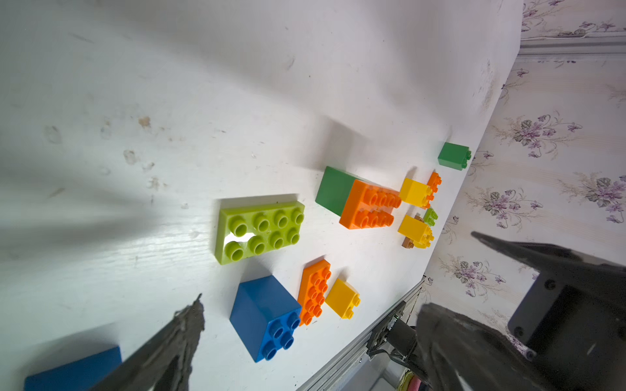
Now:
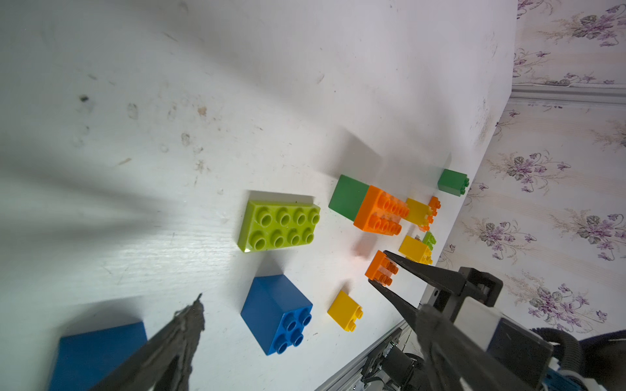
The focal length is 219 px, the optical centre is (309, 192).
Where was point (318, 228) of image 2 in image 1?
[305, 225]
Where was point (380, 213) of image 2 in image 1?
[367, 208]
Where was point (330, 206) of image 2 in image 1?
[316, 201]
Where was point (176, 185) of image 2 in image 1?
[129, 208]
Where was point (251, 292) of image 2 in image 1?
[238, 299]
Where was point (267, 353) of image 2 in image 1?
[256, 360]
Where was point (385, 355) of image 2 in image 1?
[390, 328]
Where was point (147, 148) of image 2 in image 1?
[82, 173]
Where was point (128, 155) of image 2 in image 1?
[60, 184]
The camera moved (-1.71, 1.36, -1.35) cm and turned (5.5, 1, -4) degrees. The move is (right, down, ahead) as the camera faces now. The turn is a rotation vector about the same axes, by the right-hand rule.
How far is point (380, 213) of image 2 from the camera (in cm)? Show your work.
In image 1: (367, 208)
Lens distortion: small
Without the rotation = (367, 208) rotated by (-5.5, -1, 4) degrees = (362, 233)
Shift in y = 233 - 213 = 20 px
Pixels from centre = 233 - 192 = 41 px
Depth = (focal length × move down - pixels from centre × move ahead) / shift = (219 × 1.36 - 41 × (-1.35)) / 20 = (297.84 - (-55.35)) / 20 = 353.19 / 20 = 17.7 cm
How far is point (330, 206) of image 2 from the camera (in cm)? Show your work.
In image 1: (316, 201)
Lens distortion: small
Without the rotation = (316, 201) rotated by (-5.5, -1, 4) degrees = (311, 223)
Shift in x = 311 - 330 = -19 px
Pixels from centre = 311 - 309 = 2 px
Depth = (focal length × move right - pixels from centre × move ahead) / shift = (219 × (-1.71) - 2 × (-1.35)) / (-19) = (-374.49 - (-2.7)) / (-19) = -371.79 / (-19) = 19.6 cm
